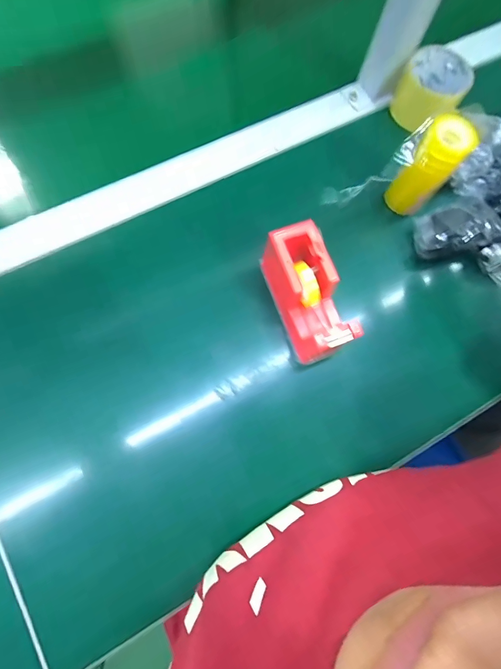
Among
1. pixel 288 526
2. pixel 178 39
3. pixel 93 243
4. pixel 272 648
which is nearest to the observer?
pixel 272 648

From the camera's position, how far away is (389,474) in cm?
29.7

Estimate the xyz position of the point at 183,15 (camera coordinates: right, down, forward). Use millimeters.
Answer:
(-132, -626, 643)

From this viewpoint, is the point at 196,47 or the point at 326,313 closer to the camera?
the point at 326,313

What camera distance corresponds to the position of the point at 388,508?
256 mm

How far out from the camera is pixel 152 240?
453 millimetres

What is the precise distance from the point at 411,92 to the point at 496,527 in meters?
0.478

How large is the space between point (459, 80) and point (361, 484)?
0.538m

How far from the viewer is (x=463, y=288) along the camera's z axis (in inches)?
16.63

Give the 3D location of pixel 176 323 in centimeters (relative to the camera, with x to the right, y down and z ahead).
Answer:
(-11.0, -1.6, 48.5)

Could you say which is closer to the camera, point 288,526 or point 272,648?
point 272,648

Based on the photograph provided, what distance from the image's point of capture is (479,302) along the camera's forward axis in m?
0.415

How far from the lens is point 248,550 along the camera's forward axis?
260 millimetres

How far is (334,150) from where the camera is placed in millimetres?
443

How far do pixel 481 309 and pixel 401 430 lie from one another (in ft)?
0.601

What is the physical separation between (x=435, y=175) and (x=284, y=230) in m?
0.185

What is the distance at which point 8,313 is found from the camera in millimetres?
384

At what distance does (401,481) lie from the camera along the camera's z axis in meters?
0.286

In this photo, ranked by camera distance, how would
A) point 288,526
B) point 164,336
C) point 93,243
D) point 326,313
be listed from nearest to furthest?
point 288,526 < point 326,313 < point 93,243 < point 164,336

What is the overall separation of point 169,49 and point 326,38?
316mm

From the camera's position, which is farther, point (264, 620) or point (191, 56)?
point (191, 56)

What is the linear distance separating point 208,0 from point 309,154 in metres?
0.474

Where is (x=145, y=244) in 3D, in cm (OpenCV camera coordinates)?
(-14.5, -12.4, 45.2)
